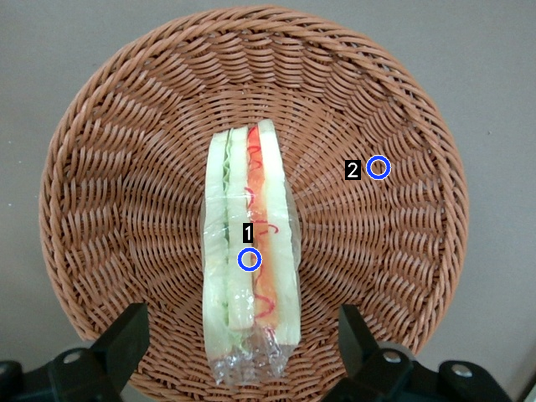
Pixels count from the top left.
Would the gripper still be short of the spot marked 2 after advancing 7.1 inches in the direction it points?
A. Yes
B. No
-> B.
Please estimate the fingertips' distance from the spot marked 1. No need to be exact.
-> 1 inch
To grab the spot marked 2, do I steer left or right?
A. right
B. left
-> A.
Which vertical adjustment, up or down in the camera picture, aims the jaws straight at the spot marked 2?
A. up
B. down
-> A.
